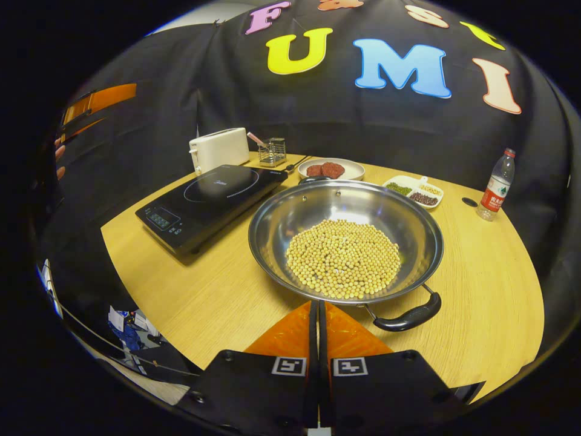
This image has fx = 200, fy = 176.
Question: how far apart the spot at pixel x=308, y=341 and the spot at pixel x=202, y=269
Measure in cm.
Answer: Going straight from the spot at pixel x=308, y=341 to the spot at pixel x=202, y=269 covers 24.3 cm.

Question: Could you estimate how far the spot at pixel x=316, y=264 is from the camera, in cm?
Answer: The spot at pixel x=316, y=264 appears at a camera distance of 27.0 cm.

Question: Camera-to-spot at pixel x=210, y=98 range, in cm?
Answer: The camera is separated from the spot at pixel x=210, y=98 by 82.2 cm.

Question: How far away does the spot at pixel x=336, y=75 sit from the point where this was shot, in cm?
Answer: The distance between the lens and the spot at pixel x=336, y=75 is 54.6 cm.

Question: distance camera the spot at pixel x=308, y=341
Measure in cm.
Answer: The z-distance from the camera to the spot at pixel x=308, y=341 is 8.7 cm.

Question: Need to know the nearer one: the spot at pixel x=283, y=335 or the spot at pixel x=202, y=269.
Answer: Of the spot at pixel x=283, y=335 and the spot at pixel x=202, y=269, the camera is closer to the spot at pixel x=283, y=335.

